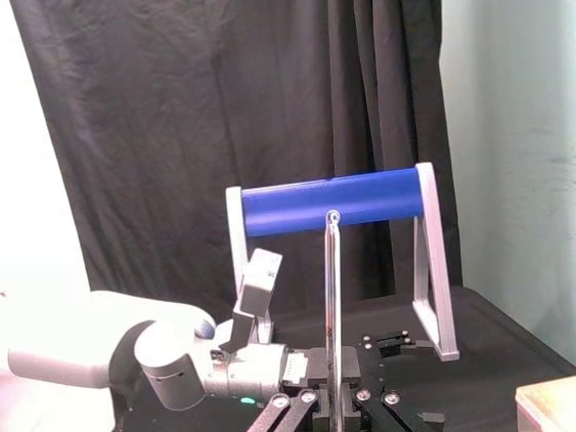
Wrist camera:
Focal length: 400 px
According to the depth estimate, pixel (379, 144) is 0.98 m from the camera.
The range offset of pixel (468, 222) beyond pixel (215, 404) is 0.76 m.
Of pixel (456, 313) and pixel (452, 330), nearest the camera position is pixel (452, 330).
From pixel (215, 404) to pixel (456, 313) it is 0.43 m.
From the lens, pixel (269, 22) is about 1.18 m away.
